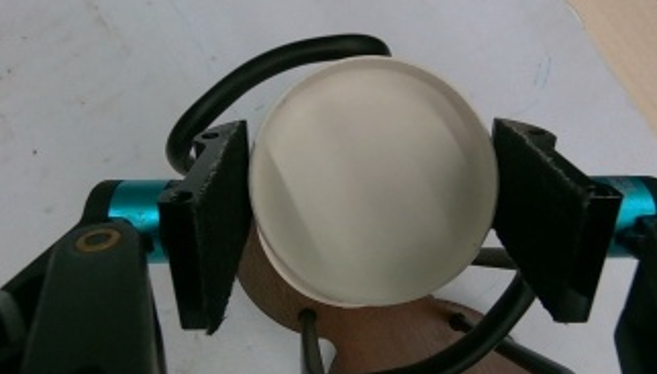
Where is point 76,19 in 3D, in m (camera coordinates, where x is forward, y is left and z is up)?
(0.245, 0.140, 0.093)

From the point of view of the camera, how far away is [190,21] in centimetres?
24.8

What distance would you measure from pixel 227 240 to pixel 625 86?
278 millimetres

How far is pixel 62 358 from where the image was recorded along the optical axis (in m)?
0.051

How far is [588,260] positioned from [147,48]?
0.783ft

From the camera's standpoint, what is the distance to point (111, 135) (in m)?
0.237

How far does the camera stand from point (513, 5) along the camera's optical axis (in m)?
0.257

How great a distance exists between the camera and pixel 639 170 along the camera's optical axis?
0.245 metres

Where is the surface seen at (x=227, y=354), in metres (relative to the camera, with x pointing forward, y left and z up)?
(0.224, 0.050, -0.084)

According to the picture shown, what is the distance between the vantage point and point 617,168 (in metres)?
0.245

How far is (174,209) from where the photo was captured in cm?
7.6

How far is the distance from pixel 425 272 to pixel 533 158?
3.3cm

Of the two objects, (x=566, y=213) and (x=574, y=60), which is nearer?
(x=566, y=213)

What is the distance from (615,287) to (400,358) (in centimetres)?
12.4

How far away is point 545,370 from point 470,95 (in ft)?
0.533

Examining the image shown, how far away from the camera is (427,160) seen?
0.100 metres

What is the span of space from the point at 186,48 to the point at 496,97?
176mm

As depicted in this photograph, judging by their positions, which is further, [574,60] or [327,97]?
[574,60]

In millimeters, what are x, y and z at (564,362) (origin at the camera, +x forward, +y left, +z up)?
(231, -123, -92)

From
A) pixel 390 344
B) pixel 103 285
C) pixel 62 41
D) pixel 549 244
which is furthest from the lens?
pixel 62 41

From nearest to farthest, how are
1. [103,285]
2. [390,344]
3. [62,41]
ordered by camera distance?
1. [103,285]
2. [390,344]
3. [62,41]

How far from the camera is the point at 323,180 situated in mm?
100
